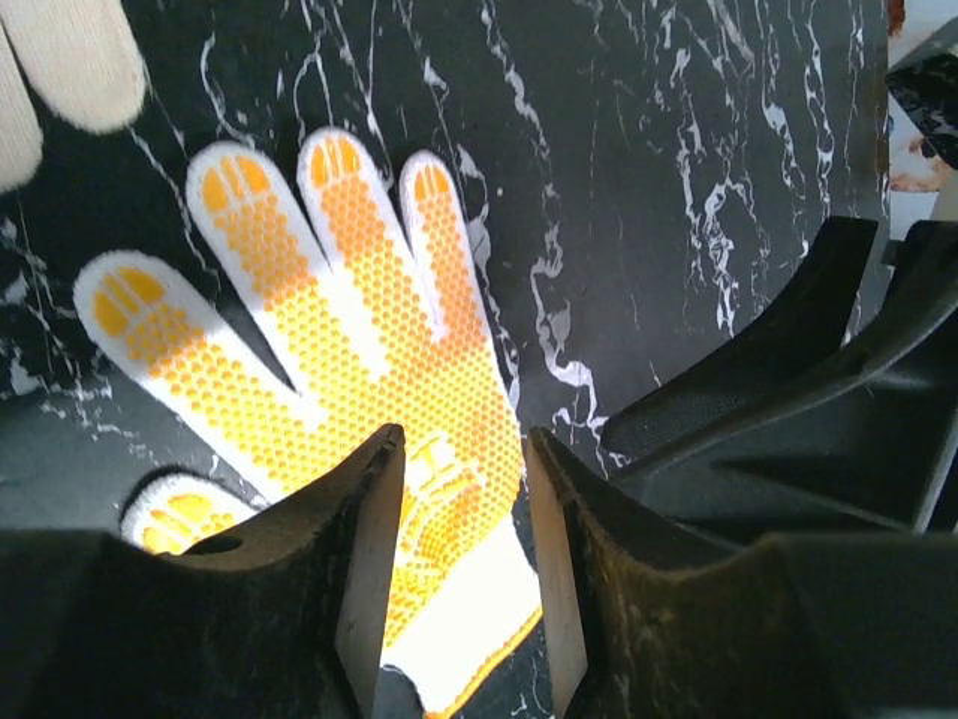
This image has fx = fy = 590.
Only counting the approach direction, the yellow glove seen at [374, 325] is forward of the fingertip plane by 0.061 m.
To center on the yellow glove seen at [374, 325], the arm must translate left.
